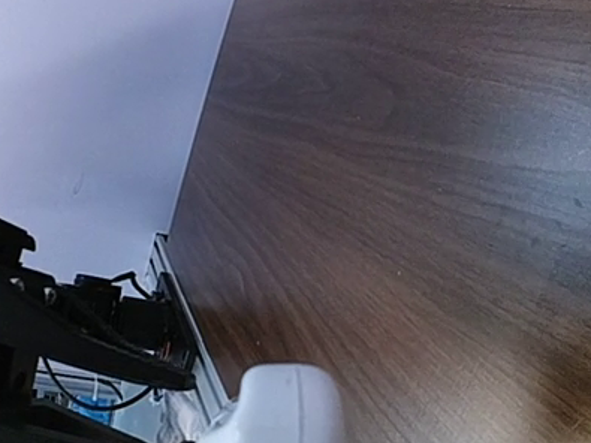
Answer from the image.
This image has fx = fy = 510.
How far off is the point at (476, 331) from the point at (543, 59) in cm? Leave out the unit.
11.9
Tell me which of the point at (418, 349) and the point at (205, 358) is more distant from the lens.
point at (205, 358)
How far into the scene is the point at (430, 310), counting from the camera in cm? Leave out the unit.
23.4
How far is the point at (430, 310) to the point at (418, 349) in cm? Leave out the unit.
2.0
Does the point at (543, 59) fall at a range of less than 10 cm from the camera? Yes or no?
No.
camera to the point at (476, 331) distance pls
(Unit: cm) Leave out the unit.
20.5
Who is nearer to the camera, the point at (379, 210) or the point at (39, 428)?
point at (39, 428)
